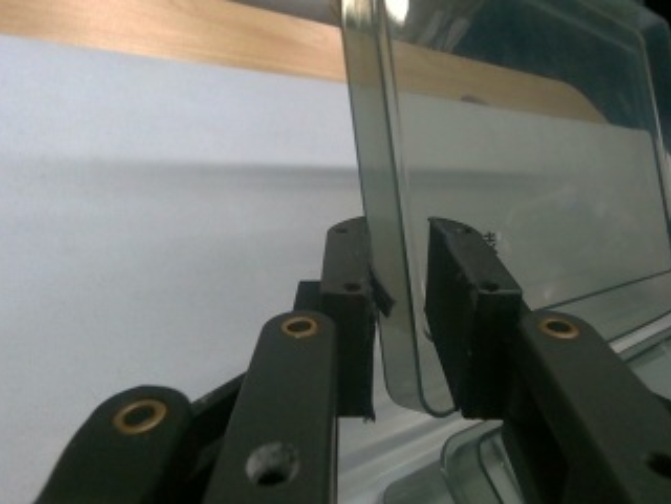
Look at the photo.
Depth of point (103, 311) from the viewer?
12 cm
Checking: how far is point (135, 127) from my camera right now?
16 cm
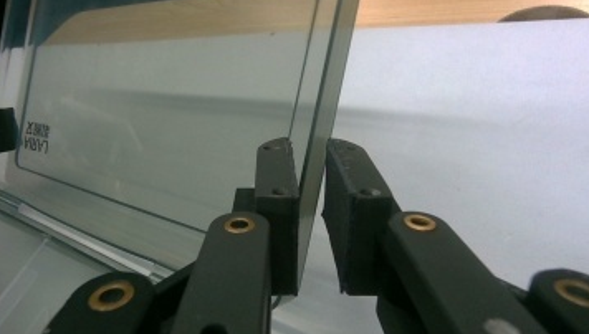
Depth of point (521, 53) from the viewer?
17 cm
Checking: how far is point (0, 275) from my camera right now?
16 cm
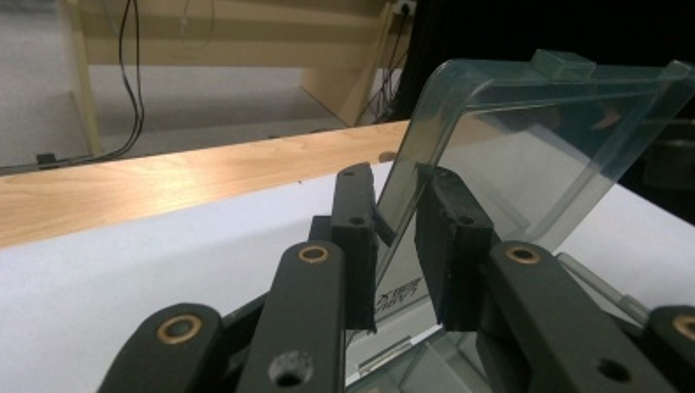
Depth of point (243, 162) from the viewer?
37 cm
Checking: how far is point (134, 160) from my camera right now?
33 cm
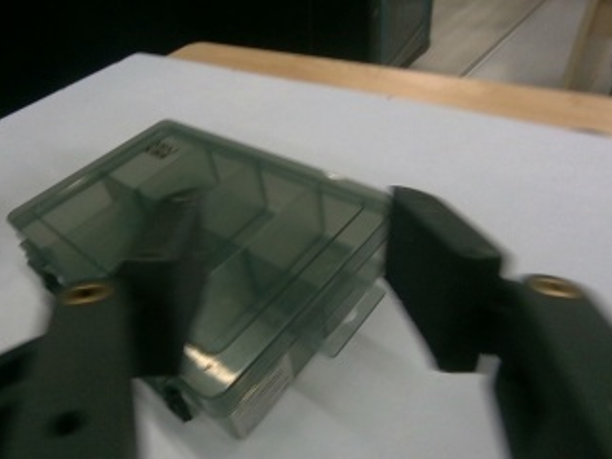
Depth of point (507, 230) from the viewer?
25 cm
Checking: how far is point (197, 438) from my camera right now?
18 cm
